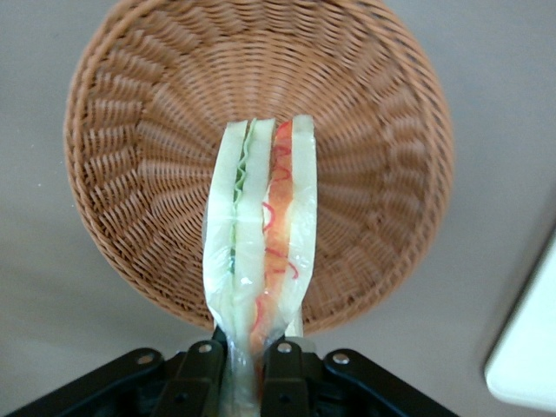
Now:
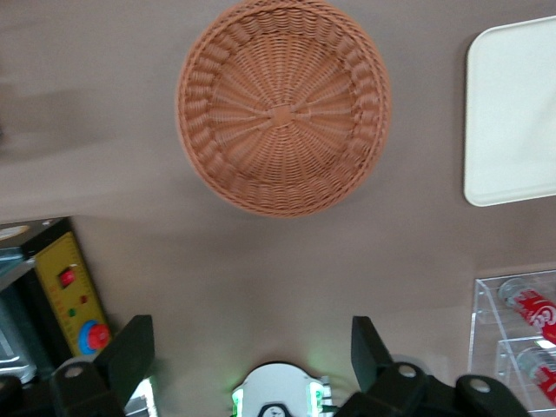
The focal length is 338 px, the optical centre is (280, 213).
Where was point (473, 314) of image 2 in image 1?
out of view
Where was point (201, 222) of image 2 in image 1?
[88, 275]
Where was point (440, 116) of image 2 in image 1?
[498, 261]
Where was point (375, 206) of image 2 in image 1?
[352, 344]
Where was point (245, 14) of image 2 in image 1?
out of view
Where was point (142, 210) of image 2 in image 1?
[1, 227]
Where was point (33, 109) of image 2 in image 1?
out of view
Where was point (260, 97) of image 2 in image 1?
hidden
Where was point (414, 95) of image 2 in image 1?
[473, 218]
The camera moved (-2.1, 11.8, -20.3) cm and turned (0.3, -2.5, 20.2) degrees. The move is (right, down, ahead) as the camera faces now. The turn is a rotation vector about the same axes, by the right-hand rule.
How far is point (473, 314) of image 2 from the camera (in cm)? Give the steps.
Same point in image 1: out of view, so can't triangulate
Depth ≈ 64.3 cm
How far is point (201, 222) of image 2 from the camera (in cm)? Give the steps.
Same point in image 1: (88, 275)
Lens distortion: small
Corrected for the turn = (88, 275) rotated by (-0.3, 2.5, -20.2) degrees = (139, 334)
Shift in y = 334 - 222 = 112 px
Pixels from centre = 334 - 213 = 121 px
Depth = (focal length × move down - pixels from centre × move ahead) / shift = (338 × 11.8 - 121 × (-20.3)) / 112 = (3988.4 - (-2456.3)) / 112 = 6444.7 / 112 = 57.5 cm
